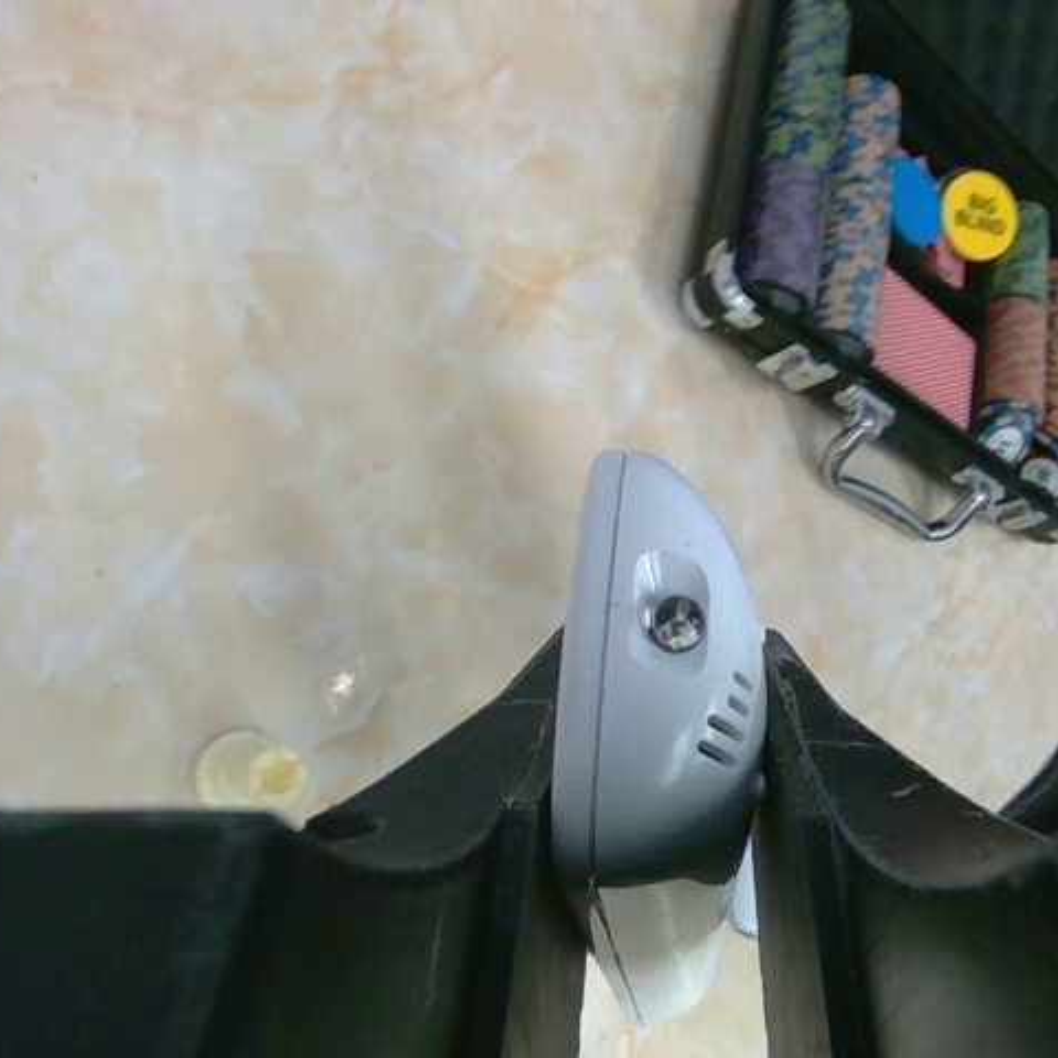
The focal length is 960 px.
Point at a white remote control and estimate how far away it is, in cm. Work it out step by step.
Location: (655, 662)
Endpoints: (553, 731), (762, 747)
Size in pixels = √((762 - 553)² + (747 - 731)²) = 210 px
True size ≈ 2.1 cm
Depth = focal length × true size / size in pixels = 960 × 2.1 / 210 = 9.6 cm
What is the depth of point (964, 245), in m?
0.544
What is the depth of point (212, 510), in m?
0.282
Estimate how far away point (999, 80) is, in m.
0.549
